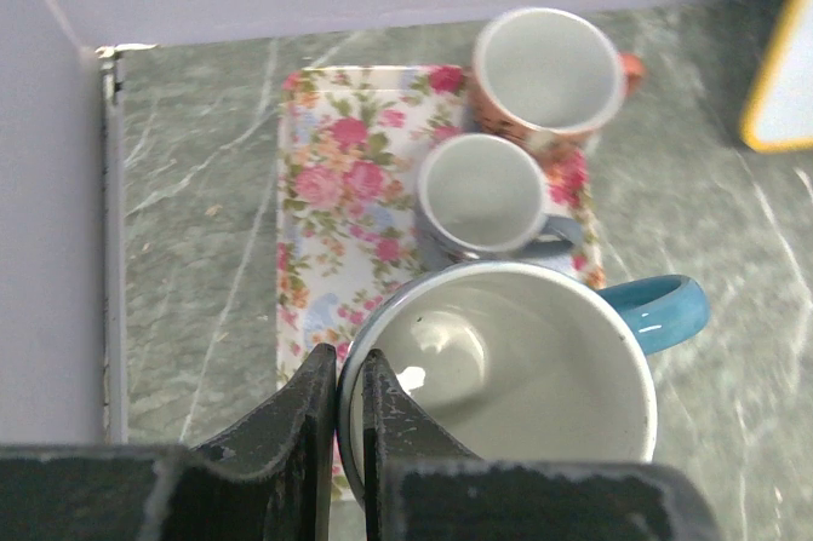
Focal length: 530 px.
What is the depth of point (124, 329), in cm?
34.2
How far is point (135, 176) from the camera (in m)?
0.368
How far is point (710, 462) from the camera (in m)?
0.334
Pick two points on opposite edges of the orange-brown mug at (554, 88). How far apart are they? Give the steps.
True size ≈ 8.3 cm
Edges: (480, 34), (603, 125)
Apparent size = √((603 - 480)² + (125 - 34)²) = 153 px
